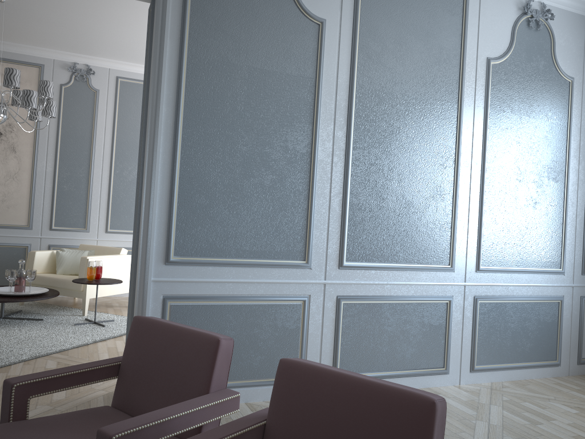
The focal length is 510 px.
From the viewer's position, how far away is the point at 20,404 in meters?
1.53

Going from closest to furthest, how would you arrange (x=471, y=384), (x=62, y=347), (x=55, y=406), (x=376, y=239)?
(x=55, y=406)
(x=376, y=239)
(x=471, y=384)
(x=62, y=347)

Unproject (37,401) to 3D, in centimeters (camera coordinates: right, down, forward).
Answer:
(-131, 98, 259)

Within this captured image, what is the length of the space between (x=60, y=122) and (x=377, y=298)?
4.38 metres

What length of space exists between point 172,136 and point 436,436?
1971 mm

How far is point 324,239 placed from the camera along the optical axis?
9.64 feet

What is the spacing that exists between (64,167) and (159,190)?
12.2 feet

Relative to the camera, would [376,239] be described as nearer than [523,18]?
Yes

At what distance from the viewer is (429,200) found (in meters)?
3.22

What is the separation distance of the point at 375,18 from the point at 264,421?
98.5 inches

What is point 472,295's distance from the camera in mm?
3356

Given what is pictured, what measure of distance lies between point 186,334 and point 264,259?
3.89 ft

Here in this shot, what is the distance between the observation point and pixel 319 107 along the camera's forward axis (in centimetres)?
291

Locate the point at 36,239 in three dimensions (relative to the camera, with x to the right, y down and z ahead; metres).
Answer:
(-2.85, 0.32, 5.63)

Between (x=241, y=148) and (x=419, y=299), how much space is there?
1463 millimetres

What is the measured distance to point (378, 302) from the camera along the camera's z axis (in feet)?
10.1

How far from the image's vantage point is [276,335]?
9.27 ft

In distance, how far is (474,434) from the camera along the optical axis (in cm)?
252

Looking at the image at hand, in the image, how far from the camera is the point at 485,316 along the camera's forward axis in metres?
3.40

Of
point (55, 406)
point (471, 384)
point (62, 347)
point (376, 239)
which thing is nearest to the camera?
point (55, 406)

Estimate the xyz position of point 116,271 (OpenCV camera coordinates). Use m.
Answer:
(-1.77, 0.61, 5.09)

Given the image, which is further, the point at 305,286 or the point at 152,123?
the point at 305,286
